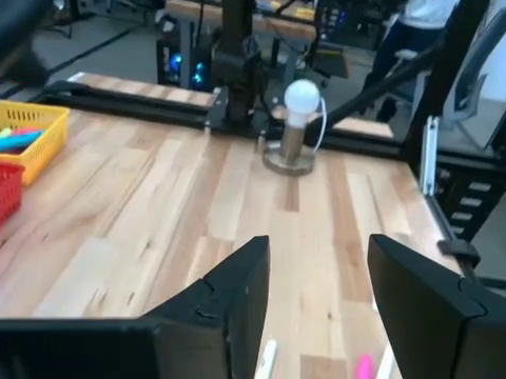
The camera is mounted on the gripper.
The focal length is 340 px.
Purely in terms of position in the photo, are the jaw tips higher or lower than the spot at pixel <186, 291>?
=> Higher.
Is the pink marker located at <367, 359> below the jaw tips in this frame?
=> Yes.
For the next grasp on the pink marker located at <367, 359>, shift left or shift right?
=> Right.
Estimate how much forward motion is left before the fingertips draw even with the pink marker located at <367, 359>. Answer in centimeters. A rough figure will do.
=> About 17 centimeters.
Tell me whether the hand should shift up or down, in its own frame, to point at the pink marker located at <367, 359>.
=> Down.
